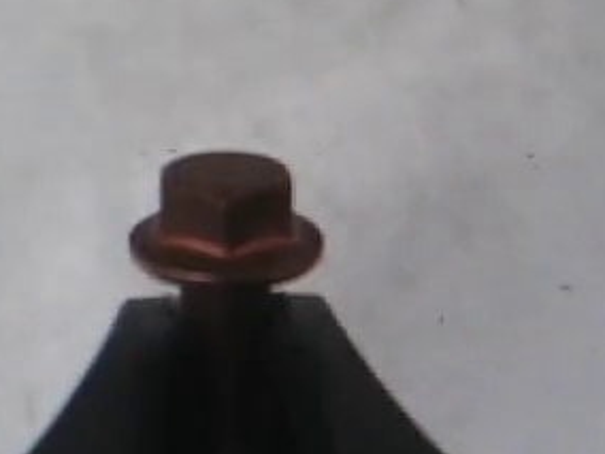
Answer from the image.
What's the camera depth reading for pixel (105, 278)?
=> approximately 0.26 m
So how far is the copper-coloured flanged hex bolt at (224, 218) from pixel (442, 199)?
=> approximately 0.18 m
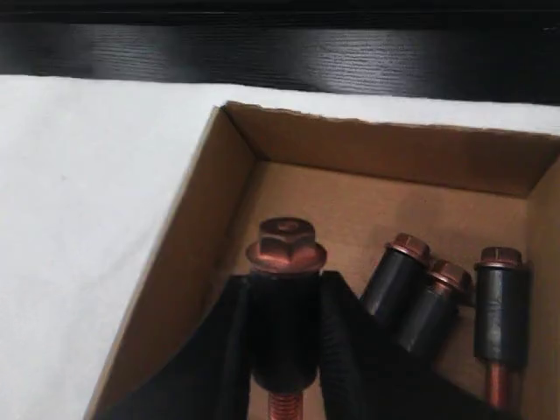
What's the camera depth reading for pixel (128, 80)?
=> approximately 0.31 m
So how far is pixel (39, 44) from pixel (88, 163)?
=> approximately 0.14 m
